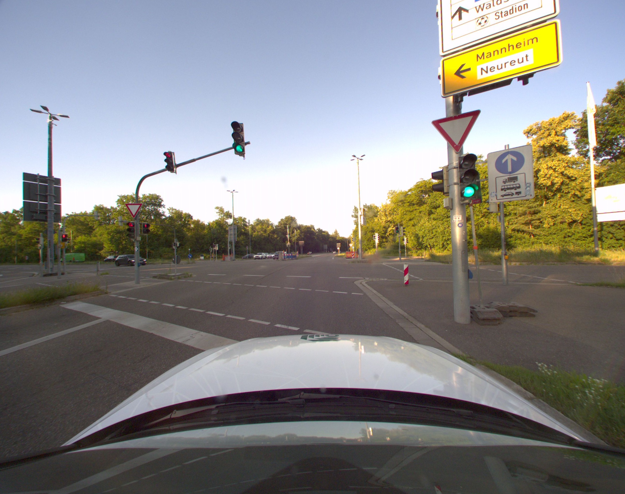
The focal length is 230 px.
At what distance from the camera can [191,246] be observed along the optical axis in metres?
63.3

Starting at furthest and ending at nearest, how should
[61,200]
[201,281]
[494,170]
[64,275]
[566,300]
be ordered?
[61,200], [64,275], [201,281], [566,300], [494,170]

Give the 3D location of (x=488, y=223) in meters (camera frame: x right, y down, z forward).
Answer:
(25.76, -3.21, 35.17)

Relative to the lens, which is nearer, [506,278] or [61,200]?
[506,278]

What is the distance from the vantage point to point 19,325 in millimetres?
5195

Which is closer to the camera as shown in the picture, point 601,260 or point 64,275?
point 601,260

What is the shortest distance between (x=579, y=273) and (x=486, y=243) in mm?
27582

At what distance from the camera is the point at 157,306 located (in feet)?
21.5

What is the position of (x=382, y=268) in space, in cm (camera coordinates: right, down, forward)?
(443, 150, 1589)

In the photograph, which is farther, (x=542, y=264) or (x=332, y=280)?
(x=542, y=264)

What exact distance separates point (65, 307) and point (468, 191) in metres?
10.7

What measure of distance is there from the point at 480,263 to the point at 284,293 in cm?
1466

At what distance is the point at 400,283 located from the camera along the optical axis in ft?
30.7

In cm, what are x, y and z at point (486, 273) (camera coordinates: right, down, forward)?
(823, 134, 1132)

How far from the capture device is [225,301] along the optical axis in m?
7.00

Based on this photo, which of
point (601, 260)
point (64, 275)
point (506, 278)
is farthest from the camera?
point (64, 275)

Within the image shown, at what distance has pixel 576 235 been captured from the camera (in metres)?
29.7

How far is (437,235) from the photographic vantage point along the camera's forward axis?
127 feet

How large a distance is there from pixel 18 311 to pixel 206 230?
7280cm

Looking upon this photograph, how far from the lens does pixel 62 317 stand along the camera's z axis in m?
5.58

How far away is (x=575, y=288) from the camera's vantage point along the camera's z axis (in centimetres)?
712

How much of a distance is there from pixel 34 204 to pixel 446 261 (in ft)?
115

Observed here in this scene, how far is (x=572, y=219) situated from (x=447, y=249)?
48.2 ft
